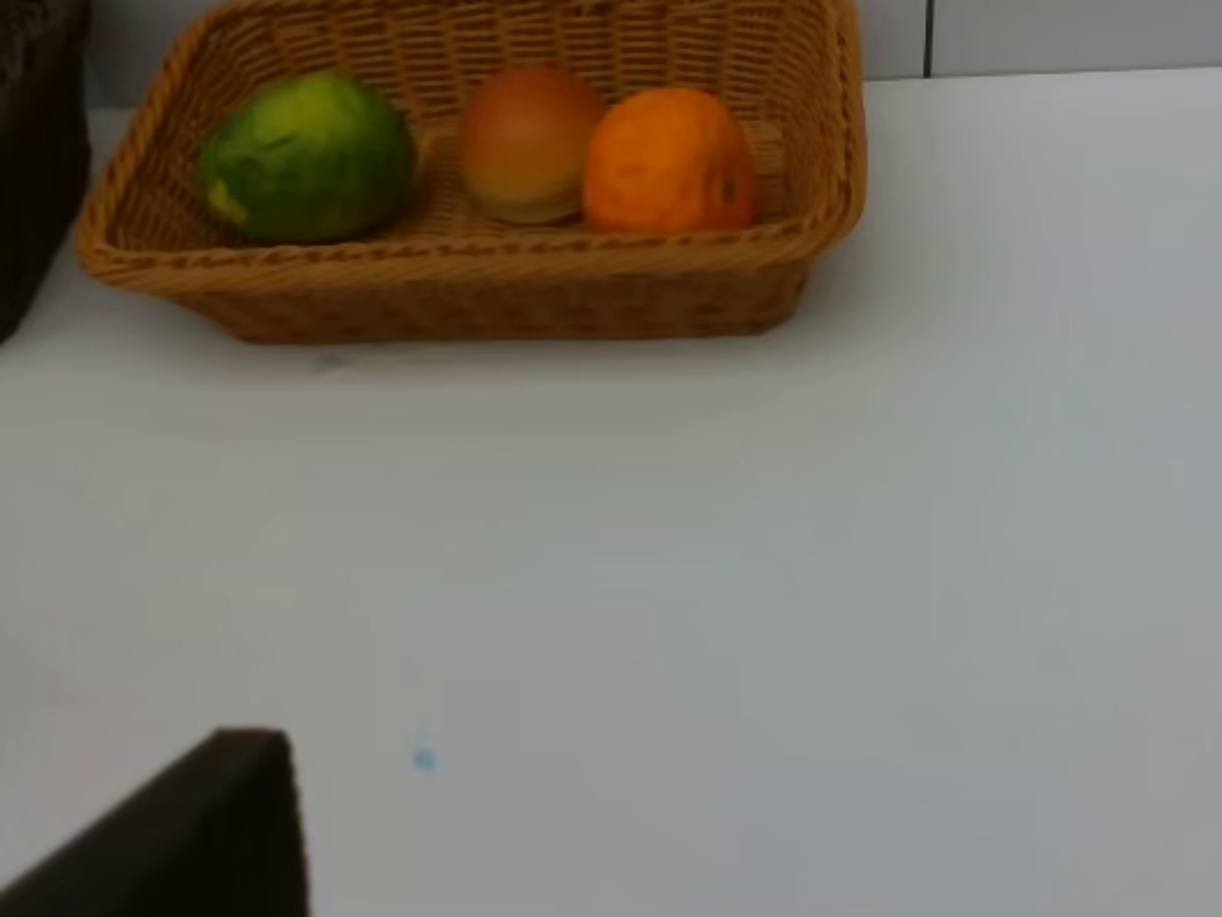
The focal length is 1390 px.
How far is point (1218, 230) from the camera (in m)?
0.611
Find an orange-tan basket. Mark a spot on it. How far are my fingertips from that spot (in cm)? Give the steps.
Where the fingertips would meet: at (790, 791), depth ≈ 12.0 cm
Orange-tan basket: at (487, 295), depth ≈ 54.2 cm
Ahead = object depth - fingertip depth = 54.2 - 12.0 = 42.2 cm
Right of the fingertips ≈ -10.1 cm
Down from the fingertips ≈ -8.4 cm
Straight-line distance = sqrt(ahead^2 + right^2 + down^2) = sqrt(42.2^2 + (-10.1)^2 + (-8.4)^2) = 44.2 cm
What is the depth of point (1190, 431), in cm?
52.6
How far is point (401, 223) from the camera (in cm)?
63.3
